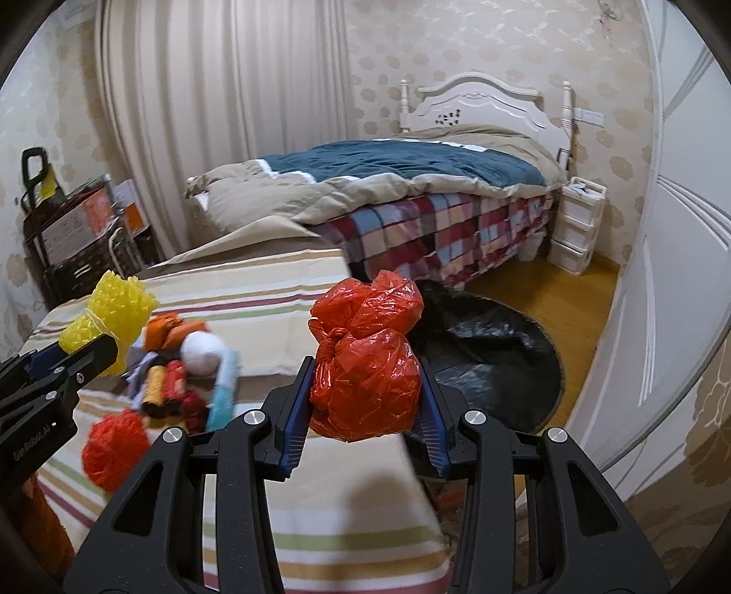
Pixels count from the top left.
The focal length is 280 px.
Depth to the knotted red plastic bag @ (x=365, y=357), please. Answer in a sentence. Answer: The knotted red plastic bag @ (x=365, y=357) sits 10.0 cm from the camera.
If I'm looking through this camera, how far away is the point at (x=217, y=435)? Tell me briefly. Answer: The point at (x=217, y=435) sits 6.9 cm from the camera.
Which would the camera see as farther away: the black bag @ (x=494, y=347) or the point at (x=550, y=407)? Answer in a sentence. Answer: Of the black bag @ (x=494, y=347) and the point at (x=550, y=407), the one farther from the camera is the black bag @ (x=494, y=347).
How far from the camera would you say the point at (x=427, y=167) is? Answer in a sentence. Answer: The distance between the lens and the point at (x=427, y=167) is 72.8 cm.
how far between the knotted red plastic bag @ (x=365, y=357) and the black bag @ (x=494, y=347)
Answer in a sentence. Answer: The actual distance between the knotted red plastic bag @ (x=365, y=357) and the black bag @ (x=494, y=347) is close to 37.0 cm.
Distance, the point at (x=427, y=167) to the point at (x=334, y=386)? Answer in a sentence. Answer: A straight line from the point at (x=427, y=167) to the point at (x=334, y=386) would be 76.6 cm long.
